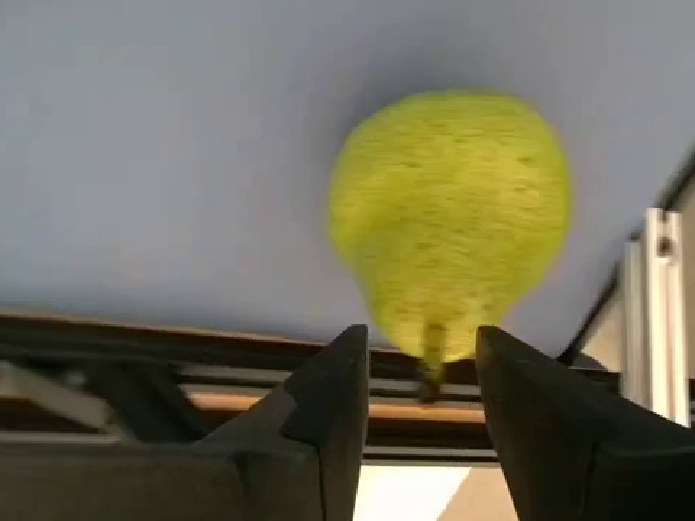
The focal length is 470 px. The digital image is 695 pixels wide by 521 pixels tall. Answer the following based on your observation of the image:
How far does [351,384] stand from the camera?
3.06 inches

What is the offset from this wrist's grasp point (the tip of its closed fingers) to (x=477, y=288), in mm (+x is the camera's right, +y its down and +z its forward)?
(22, -12, 32)

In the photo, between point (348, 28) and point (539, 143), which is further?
point (348, 28)

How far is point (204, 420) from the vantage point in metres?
0.217

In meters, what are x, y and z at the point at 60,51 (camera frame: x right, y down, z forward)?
(-0.092, -0.067, 0.157)

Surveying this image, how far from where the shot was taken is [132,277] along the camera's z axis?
21.2 cm

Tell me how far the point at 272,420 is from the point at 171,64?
14.1 centimetres

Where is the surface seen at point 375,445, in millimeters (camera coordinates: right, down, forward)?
(17, 109, 275)

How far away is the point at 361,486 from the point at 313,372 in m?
0.301

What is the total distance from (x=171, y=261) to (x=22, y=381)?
8.1 centimetres

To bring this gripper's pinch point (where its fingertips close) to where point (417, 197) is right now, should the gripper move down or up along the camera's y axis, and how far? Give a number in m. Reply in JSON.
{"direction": "up", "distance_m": 0.039}

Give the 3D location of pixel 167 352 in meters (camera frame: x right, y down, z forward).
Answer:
(-0.083, 0.043, 0.223)

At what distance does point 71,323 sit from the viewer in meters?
0.217

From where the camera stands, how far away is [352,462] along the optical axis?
8.2cm

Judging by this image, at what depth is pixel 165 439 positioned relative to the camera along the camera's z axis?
7.81 inches

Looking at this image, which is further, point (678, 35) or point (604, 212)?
point (604, 212)

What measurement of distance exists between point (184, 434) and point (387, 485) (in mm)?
196

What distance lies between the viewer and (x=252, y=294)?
0.226 m

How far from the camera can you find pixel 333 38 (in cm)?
16.2

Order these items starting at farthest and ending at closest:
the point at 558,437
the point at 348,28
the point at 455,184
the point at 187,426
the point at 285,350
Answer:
the point at 285,350
the point at 187,426
the point at 348,28
the point at 455,184
the point at 558,437

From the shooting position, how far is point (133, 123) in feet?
0.568

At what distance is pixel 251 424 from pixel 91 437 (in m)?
0.205

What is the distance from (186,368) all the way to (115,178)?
0.092m

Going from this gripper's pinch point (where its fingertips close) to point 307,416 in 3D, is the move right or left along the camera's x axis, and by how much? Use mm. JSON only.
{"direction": "left", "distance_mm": 23}

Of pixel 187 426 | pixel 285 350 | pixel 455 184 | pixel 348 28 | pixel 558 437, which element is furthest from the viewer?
pixel 285 350

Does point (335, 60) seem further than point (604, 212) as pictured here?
No

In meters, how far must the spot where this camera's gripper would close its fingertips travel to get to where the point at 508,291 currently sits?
0.049
